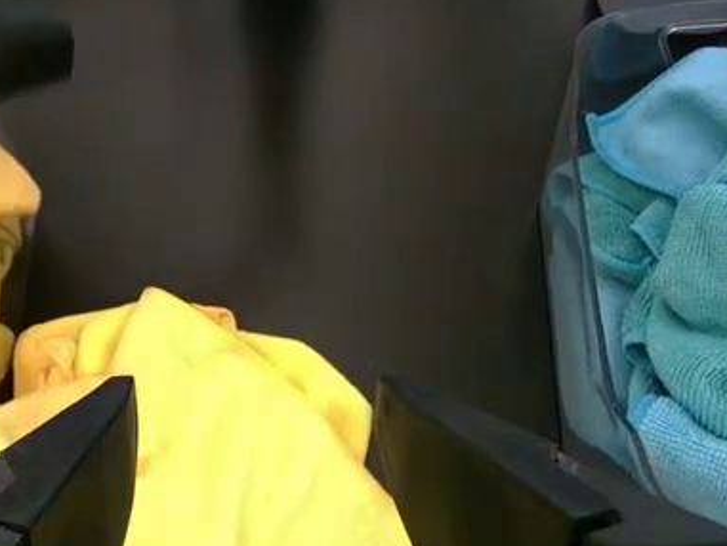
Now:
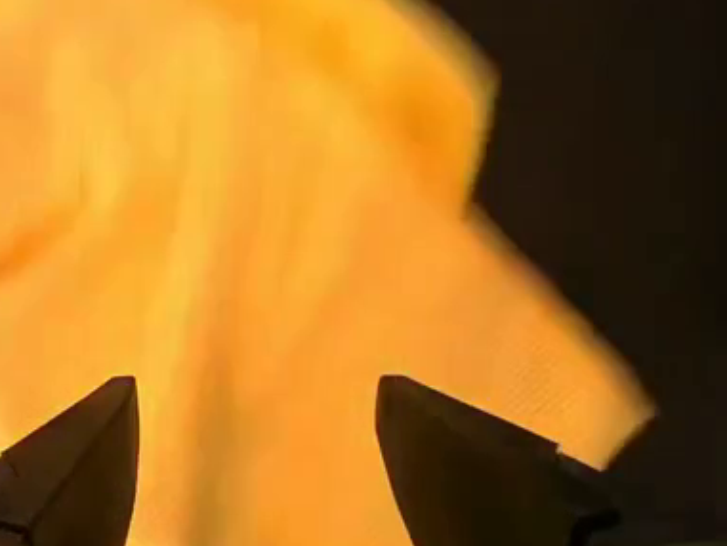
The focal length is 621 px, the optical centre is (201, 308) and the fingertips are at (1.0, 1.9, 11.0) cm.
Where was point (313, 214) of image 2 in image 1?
[289, 465]
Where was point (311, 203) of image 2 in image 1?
[288, 459]
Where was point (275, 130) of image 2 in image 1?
[270, 418]
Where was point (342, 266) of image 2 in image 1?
[302, 494]
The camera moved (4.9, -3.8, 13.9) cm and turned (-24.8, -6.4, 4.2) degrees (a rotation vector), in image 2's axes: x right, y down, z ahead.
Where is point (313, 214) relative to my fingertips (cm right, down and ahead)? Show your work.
In image 1: (289, 465)
Lens distortion: small
With the camera's turn undone = (289, 465) rotated by (24.8, 6.4, -4.2) degrees = (362, 182)
Disparity in x = 362 - 313 = 49 px
Pixels from centre = 362 - 201 = 161 px
Depth = (focal length × move right - pixels from centre × move ahead) / disparity = (621 × 4.9 - 161 × 13.9) / 49 = (3042.9 - 2237.9) / 49 = 805 / 49 = 16.4 cm
Right of the camera = (x - centre x) × depth / focal length = (313 - 201) × 16.4 / 621 = 3.0 cm
Down from the camera = (y - centre y) × depth / focal length = (214 - 308) × 16.4 / 621 = -2.5 cm
Offset = (right, down, depth) - fingertips = (3.0, -2.5, 16.4) - (1.0, 1.9, 11.0) = (2.0, -4.4, 5.4) cm
Between the fingers? no
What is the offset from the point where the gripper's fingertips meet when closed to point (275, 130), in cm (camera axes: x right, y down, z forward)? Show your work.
In image 1: (270, 418)
Lens distortion: small
With the camera's turn undone = (270, 418) rotated by (24.8, 6.4, -4.2) degrees = (343, 135)
Disparity in x = 343 - 275 = 68 px
Pixels from centre = 343 - 201 = 142 px
Depth = (focal length × move right - pixels from centre × move ahead) / disparity = (621 × 4.9 - 142 × 13.9) / 68 = (3042.9 - 1973.8) / 68 = 1069.1 / 68 = 15.7 cm
Right of the camera = (x - centre x) × depth / focal length = (275 - 201) × 15.7 / 621 = 1.9 cm
Down from the camera = (y - centre y) × depth / focal length = (130 - 308) × 15.7 / 621 = -4.5 cm
Offset = (right, down, depth) - fingertips = (1.9, -4.5, 15.7) - (1.0, 1.9, 11.0) = (0.9, -6.4, 4.7) cm
Between the fingers? no
